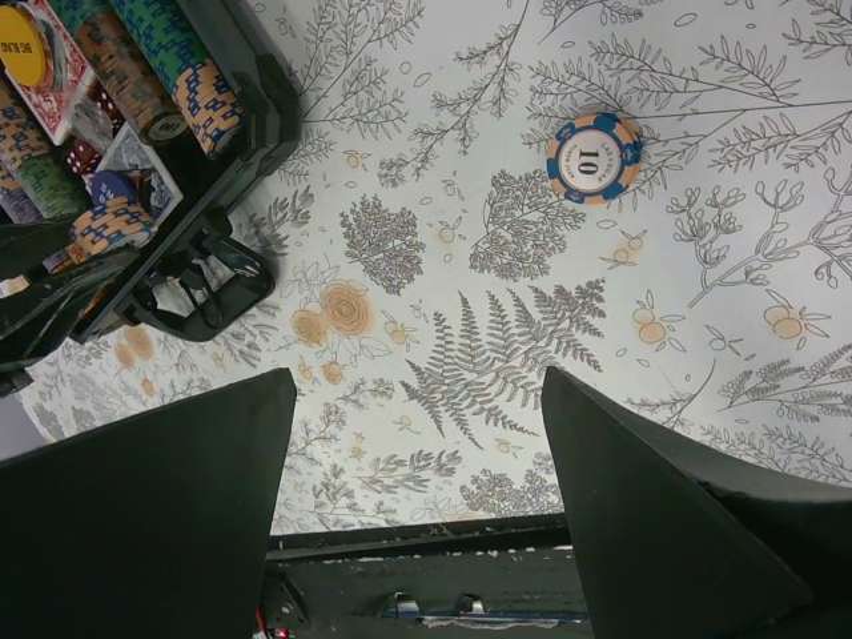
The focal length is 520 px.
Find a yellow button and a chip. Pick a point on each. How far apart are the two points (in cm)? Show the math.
Yellow button: at (21, 47), depth ≈ 34.8 cm
Chip: at (595, 152), depth ≈ 23.7 cm
Offset across the image ≈ 36.5 cm
Depth offset = 34.8 - 23.7 = 11.1 cm
Distance = √(offset across the image² + depth offset²) = √(36.5² + 11.1²) = 38.2 cm
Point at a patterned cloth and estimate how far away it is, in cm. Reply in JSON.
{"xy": [442, 278], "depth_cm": 31.3}
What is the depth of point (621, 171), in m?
0.235
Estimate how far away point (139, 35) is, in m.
0.286
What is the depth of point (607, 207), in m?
0.253
